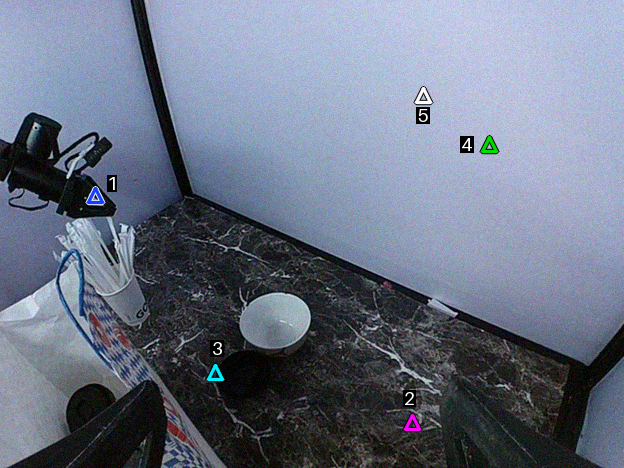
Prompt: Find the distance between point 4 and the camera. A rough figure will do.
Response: 40 cm

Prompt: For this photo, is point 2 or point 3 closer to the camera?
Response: point 2

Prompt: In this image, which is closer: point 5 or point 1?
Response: point 5

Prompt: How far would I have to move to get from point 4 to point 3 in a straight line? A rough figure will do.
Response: 56 cm

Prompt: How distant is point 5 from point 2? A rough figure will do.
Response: 47 cm

